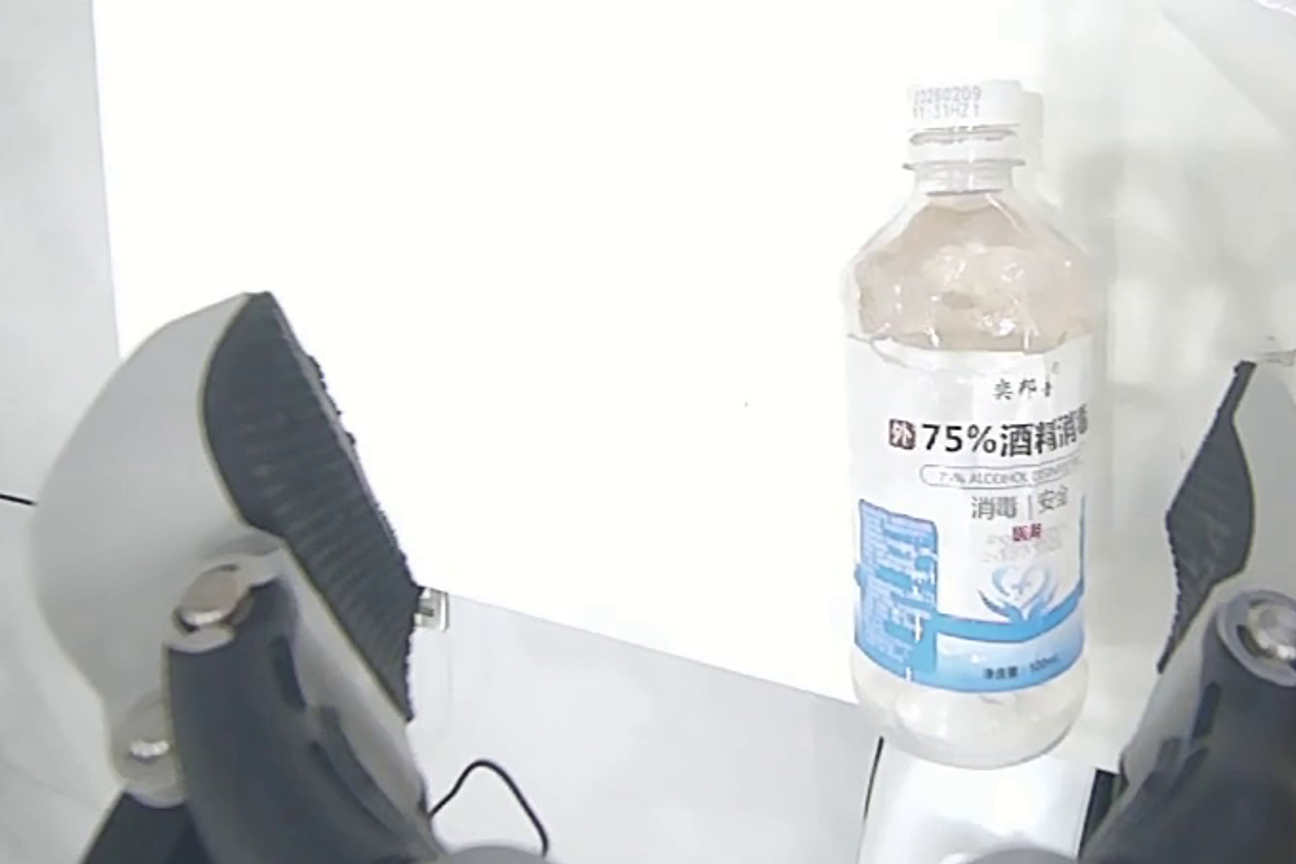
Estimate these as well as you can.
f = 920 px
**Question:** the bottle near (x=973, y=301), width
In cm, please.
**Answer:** Just about 6 centimetres.

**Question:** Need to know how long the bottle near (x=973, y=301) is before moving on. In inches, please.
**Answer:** around 7 inches

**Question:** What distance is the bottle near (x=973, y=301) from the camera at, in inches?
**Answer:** I'd estimate 9 inches.

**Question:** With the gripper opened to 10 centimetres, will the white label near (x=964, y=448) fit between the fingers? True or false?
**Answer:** true

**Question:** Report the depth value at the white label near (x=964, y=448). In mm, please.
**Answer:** That's 221 millimetres.

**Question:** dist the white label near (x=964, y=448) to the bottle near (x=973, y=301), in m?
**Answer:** 0.04 metres or so.

